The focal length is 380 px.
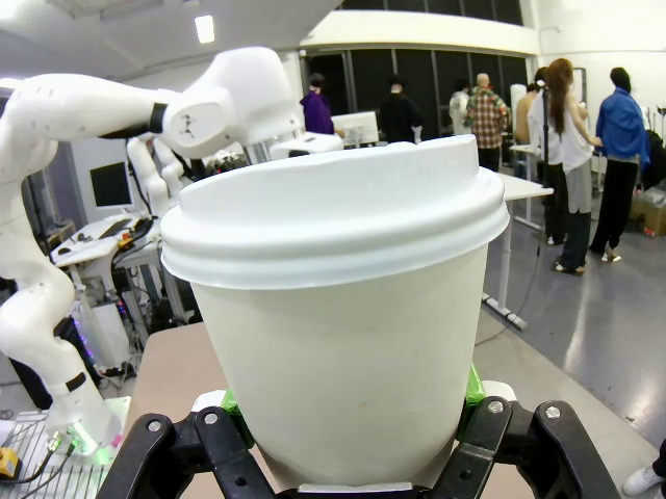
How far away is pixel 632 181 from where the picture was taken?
2480 mm

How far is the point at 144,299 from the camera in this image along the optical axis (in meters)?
2.292

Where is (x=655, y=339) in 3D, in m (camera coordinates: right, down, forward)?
(2.007, 0.507, 1.703)

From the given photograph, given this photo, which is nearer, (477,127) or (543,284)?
(543,284)

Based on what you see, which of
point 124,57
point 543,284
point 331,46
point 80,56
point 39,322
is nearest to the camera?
point 39,322

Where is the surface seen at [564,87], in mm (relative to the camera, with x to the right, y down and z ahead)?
(1700, -1251, 2219)

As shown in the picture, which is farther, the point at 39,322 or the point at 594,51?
the point at 594,51

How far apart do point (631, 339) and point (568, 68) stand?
6.344 feet

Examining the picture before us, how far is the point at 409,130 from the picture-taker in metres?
4.206

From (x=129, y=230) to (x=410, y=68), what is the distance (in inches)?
221.09

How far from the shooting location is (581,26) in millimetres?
4397

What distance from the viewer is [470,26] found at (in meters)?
5.804

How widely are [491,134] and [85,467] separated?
4.737 metres

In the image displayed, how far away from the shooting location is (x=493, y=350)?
6.622ft

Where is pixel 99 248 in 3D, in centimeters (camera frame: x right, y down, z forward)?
(-140.5, -5.5, 198.3)

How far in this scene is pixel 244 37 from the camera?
464.8 cm

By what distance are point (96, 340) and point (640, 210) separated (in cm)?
530.0

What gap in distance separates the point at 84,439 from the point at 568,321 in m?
2.532

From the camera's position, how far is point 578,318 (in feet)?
6.920

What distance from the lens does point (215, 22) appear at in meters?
3.562

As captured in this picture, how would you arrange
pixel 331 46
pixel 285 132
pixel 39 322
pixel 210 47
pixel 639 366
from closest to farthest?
pixel 285 132, pixel 39 322, pixel 639 366, pixel 210 47, pixel 331 46

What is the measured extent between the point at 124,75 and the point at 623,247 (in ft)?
23.391

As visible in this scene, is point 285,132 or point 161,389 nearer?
point 285,132
